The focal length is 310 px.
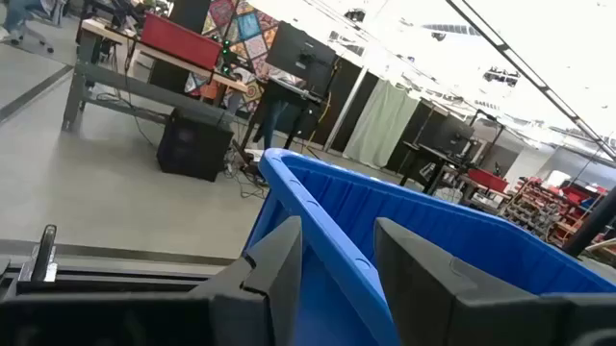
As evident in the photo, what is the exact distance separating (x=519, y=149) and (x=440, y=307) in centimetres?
593.5

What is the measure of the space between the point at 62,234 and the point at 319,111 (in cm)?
246.1

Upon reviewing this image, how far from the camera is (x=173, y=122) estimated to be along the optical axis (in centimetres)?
238.2

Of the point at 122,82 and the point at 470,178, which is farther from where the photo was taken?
the point at 470,178

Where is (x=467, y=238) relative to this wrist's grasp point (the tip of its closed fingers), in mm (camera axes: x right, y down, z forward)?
(258, 89, 422)

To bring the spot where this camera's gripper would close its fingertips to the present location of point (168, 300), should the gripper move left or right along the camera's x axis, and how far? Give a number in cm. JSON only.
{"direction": "left", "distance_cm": 2.6}

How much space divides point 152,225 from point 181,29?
1.454 metres

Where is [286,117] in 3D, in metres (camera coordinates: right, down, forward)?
(-0.288, -0.688, 3.687)

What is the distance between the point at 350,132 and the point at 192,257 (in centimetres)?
420.6

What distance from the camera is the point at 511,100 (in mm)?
4831

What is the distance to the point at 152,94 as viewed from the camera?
249.5 cm

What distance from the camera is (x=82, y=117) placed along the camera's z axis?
2746mm

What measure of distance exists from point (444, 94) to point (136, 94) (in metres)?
4.749

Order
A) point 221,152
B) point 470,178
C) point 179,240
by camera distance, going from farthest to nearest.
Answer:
point 470,178 > point 221,152 > point 179,240

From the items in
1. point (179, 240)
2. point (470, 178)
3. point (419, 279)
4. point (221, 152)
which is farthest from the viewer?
point (470, 178)

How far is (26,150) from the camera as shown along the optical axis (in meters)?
1.982

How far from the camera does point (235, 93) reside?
2848 millimetres

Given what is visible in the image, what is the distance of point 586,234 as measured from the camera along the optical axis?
0.928 metres

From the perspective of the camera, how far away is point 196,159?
2.560 metres

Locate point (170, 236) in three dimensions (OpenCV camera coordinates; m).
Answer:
(-0.828, 0.361, 1.836)

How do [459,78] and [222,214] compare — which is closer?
[222,214]

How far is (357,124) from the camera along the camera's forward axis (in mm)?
5476

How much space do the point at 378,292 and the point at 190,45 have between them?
2.627 m

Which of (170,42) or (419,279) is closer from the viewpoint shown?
(419,279)

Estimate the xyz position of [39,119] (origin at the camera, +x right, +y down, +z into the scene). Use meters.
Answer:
(-2.106, -0.439, 2.397)

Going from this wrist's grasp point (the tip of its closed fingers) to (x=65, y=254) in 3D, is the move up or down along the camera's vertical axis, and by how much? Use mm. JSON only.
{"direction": "down", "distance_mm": 341}

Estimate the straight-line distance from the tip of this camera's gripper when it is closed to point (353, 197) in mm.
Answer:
275
